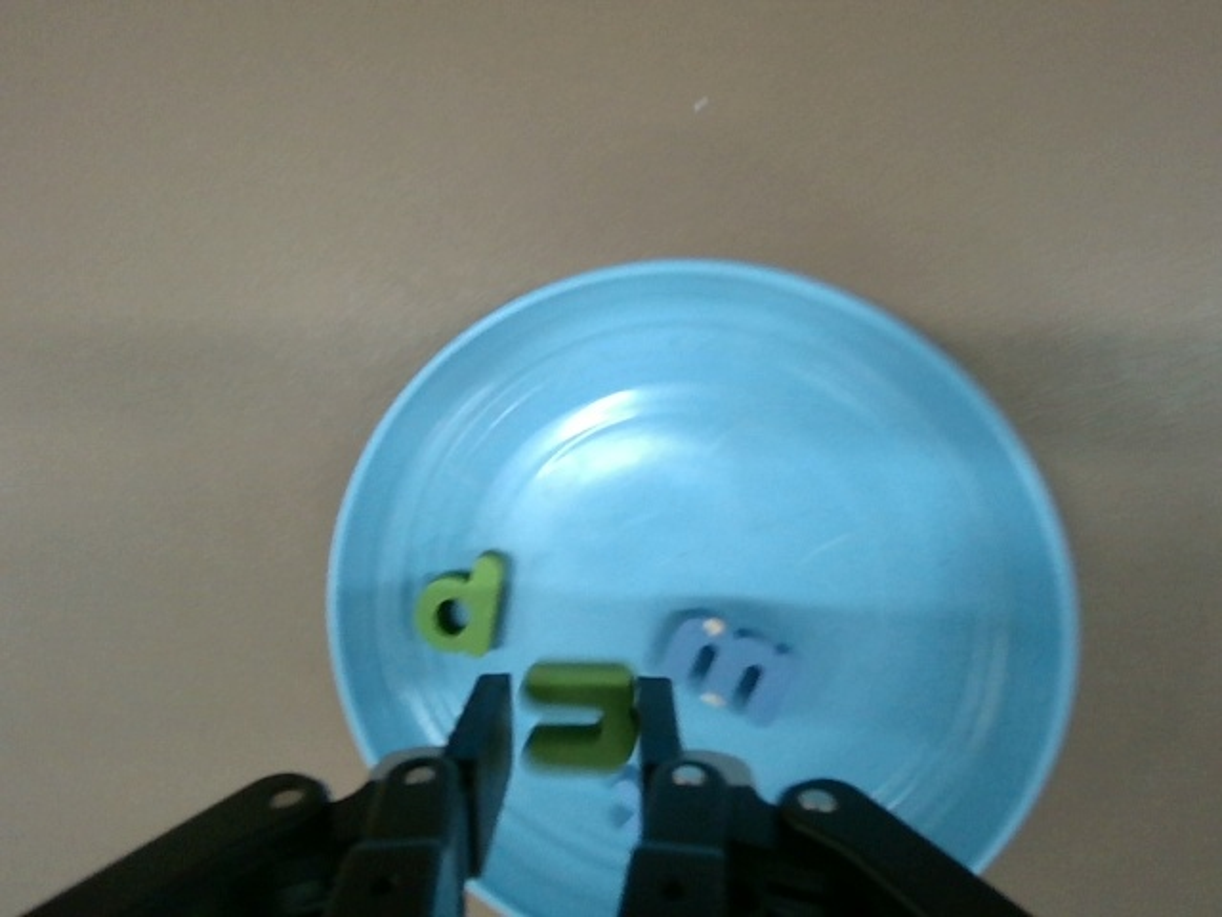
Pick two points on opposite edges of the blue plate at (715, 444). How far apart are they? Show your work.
Real size ~ 19.0 cm
Edge pixels: (353, 476), (1073, 604)
Apparent size = sqrt((1073 - 353)**2 + (604 - 476)**2) = 731 px
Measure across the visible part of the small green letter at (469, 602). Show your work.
Real size ~ 2.4 cm
Edge pixels: (422, 594), (499, 607)
Apparent size = sqrt((499 - 422)**2 + (607 - 594)**2) = 78 px
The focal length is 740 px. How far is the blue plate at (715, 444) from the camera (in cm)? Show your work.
Depth = focal length * real size / apparent size = 740 * 19.0 / 731 = 19.2 cm
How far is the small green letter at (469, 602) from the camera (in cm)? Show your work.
Depth = focal length * real size / apparent size = 740 * 2.4 / 78 = 22.8 cm
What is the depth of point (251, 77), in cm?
22.5
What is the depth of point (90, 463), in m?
0.25
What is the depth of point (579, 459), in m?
0.22
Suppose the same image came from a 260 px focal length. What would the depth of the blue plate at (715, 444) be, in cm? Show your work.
Depth = focal length * real size / apparent size = 260 * 19.0 / 731 = 6.8 cm
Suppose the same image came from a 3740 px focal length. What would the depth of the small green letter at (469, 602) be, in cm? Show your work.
Depth = focal length * real size / apparent size = 3740 * 2.4 / 78 = 115.1 cm
